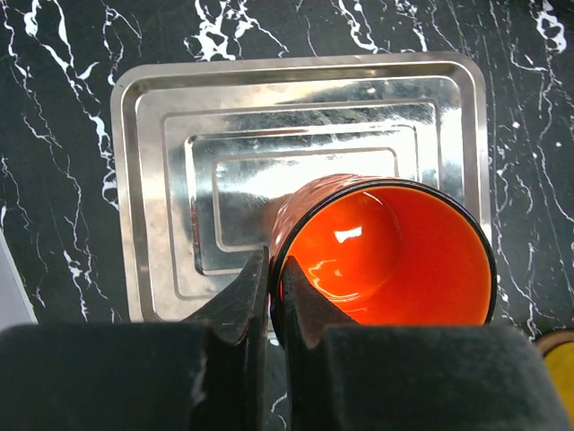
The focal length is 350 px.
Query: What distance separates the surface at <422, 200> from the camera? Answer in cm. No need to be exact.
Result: approximately 15 centimeters
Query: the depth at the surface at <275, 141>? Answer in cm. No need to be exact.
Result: approximately 33 centimeters
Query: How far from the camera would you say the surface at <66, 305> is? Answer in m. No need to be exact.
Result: approximately 0.33 meters
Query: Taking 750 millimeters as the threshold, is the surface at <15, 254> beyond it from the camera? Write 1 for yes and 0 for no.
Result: 0
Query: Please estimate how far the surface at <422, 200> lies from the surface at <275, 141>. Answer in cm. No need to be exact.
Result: approximately 21 centimeters
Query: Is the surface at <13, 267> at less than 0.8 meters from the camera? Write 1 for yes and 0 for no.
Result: 1
